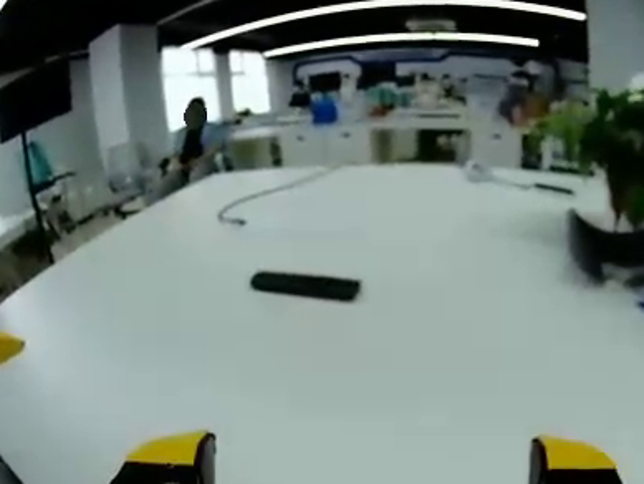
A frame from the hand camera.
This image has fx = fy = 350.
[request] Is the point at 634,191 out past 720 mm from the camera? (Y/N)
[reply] N
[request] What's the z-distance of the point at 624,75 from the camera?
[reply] 172.8 cm
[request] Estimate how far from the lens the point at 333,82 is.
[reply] 463.7 cm
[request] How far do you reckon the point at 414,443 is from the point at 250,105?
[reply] 532.8 cm
